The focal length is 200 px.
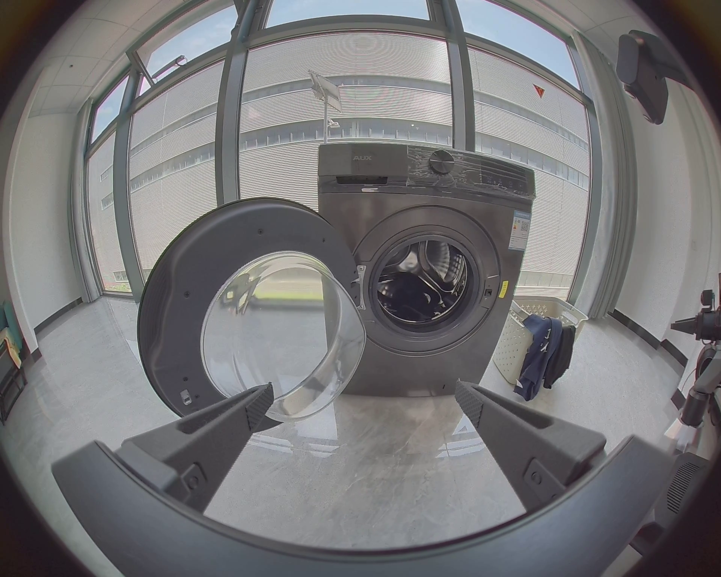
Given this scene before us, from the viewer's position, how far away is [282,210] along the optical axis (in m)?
0.272

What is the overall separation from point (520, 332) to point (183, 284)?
1005 millimetres

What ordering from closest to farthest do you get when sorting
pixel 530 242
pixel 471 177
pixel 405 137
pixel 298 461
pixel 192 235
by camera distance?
1. pixel 192 235
2. pixel 471 177
3. pixel 298 461
4. pixel 405 137
5. pixel 530 242

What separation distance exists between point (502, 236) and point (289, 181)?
1205mm

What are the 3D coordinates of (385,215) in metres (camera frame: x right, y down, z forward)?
(0.061, -0.177, 0.456)

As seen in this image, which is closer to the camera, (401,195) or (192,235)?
(192,235)

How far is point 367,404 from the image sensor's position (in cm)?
68.4

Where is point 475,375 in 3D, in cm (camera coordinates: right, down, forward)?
(43.9, 33.2, 63.9)

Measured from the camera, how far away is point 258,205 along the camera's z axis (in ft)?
0.797

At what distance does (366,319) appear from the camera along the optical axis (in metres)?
0.575

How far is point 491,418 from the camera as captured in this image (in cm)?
6.1

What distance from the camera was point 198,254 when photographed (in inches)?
7.53

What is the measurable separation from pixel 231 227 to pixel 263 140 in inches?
50.42

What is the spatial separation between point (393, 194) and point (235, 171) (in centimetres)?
122.0

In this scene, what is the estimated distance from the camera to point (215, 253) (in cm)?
20.9

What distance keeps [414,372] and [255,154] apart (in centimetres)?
152.8

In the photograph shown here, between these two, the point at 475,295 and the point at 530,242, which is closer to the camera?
the point at 475,295

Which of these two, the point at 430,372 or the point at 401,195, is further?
the point at 430,372

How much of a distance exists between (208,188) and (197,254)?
1.299 m

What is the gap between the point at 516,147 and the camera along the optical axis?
920mm

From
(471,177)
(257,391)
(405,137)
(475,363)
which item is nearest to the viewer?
(257,391)

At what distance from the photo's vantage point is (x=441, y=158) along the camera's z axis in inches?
15.04

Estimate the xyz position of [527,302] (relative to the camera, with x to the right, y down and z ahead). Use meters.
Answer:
(0.833, 0.072, 0.780)
